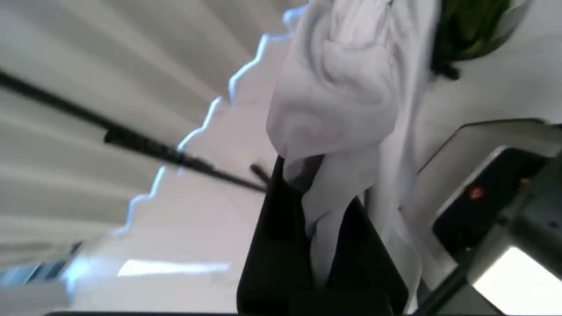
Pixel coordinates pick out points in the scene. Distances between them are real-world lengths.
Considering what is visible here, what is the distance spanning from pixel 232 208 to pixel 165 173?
0.437m

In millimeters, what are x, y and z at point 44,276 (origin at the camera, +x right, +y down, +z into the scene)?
(-1196, 600, 1440)

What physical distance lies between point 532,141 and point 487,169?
0.110 m

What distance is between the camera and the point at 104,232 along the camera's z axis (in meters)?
1.400

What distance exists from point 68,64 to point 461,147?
3.837ft

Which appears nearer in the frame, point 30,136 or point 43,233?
point 30,136

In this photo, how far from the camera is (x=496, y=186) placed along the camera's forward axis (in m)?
0.640

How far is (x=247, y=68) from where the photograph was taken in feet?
4.503

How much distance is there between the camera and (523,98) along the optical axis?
0.871 m

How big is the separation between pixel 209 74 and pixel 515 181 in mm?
1117

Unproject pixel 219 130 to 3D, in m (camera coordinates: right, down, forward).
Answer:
(-0.278, -0.134, 1.351)

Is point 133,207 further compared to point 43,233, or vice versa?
point 133,207

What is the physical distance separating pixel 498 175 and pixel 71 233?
161.2cm

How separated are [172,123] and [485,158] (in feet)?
3.833

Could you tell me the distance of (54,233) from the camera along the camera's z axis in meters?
1.244

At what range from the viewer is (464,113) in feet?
3.049

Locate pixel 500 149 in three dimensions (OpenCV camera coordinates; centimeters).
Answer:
(51.2, -2.1, 65.5)

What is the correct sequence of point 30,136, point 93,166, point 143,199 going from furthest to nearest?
point 143,199 > point 93,166 > point 30,136

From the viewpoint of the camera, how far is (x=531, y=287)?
8.99 inches

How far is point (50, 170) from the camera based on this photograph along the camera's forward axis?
1054 millimetres

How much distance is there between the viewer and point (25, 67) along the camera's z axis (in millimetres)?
840

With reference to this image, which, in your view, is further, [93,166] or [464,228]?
[93,166]

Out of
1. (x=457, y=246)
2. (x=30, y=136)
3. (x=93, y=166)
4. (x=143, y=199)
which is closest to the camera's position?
(x=457, y=246)
